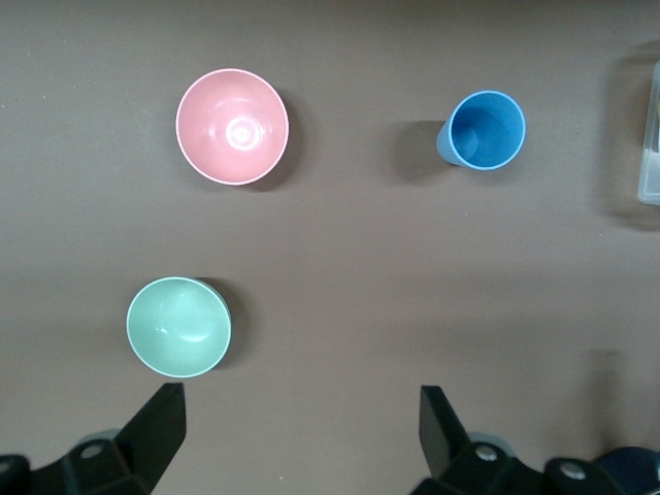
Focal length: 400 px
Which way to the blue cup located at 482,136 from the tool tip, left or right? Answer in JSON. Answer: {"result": "right"}
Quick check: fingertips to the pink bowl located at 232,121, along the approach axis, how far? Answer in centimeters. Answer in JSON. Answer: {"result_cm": 37.4}
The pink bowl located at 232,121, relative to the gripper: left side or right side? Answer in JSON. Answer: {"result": "left"}
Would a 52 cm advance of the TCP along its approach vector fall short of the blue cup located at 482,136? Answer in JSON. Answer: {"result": false}
